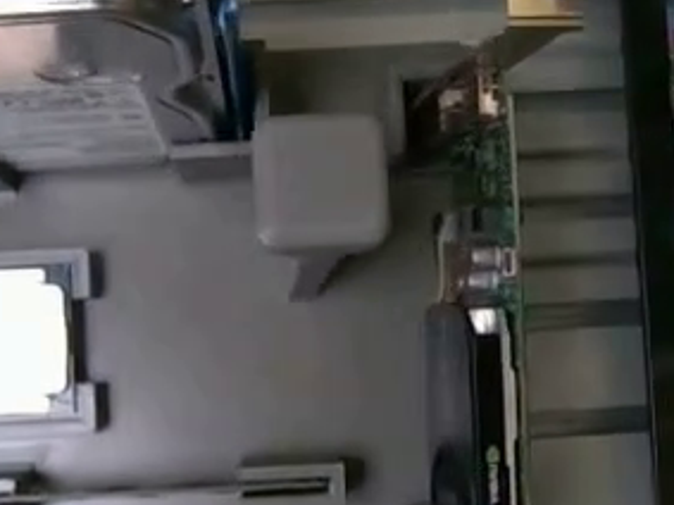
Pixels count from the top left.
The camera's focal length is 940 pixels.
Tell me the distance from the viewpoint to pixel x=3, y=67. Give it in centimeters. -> 22.6 centimeters
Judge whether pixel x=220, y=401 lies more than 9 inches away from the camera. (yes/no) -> yes
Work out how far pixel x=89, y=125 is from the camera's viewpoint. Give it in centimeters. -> 27.8 centimeters
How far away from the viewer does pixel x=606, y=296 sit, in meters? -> 0.355 meters
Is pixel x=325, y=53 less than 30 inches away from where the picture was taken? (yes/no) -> yes
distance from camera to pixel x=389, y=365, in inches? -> 13.3 inches
